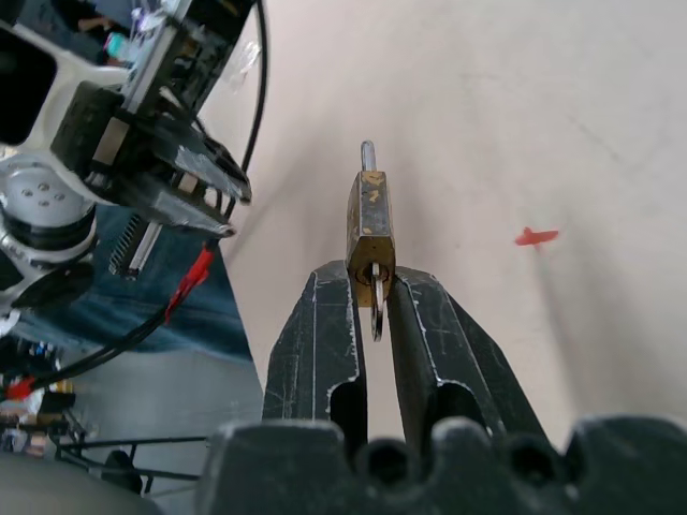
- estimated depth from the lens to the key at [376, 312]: 86 mm.
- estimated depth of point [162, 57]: 175 mm.
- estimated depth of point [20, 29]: 152 mm.
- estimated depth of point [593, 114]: 161 mm.
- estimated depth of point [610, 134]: 154 mm.
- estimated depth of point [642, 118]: 147 mm.
